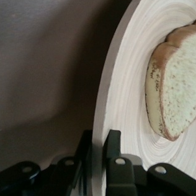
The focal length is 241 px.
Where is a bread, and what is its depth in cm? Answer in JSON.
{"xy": [188, 76], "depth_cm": 25.2}
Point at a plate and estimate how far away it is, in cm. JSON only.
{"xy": [126, 97], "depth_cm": 19.5}
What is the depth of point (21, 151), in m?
0.16
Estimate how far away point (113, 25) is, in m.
0.22
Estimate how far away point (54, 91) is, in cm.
17.8
